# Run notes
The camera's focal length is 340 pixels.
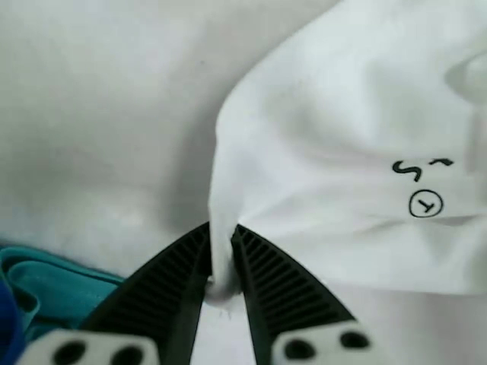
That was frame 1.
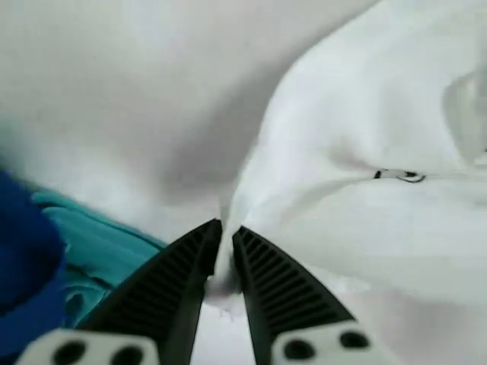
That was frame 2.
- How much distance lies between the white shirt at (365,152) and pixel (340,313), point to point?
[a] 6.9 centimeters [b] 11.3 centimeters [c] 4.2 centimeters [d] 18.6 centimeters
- a
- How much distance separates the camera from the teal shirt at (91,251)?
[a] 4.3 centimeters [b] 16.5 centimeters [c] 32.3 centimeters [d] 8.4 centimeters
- b
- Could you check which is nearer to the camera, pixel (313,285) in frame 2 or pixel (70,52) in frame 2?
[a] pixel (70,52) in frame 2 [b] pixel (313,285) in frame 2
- b
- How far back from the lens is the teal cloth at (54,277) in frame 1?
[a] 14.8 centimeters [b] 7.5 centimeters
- a
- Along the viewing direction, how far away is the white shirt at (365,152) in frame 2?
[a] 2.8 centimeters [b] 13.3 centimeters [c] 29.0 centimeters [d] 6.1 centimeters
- b
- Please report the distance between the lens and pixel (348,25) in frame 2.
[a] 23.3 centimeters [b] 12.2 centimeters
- b
